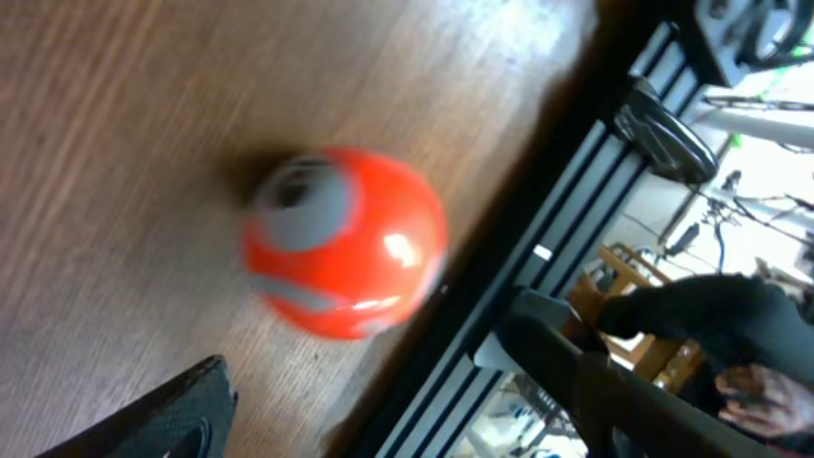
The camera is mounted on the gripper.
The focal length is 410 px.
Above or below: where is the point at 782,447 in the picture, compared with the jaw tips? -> Below
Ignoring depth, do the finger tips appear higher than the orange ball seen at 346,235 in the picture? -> No
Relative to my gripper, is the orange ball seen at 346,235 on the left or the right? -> Left
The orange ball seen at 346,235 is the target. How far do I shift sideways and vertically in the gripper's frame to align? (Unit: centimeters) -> 1.5 centimeters to the left; 2.6 centimeters up
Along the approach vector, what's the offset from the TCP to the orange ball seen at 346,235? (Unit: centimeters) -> ~2.1 centimeters
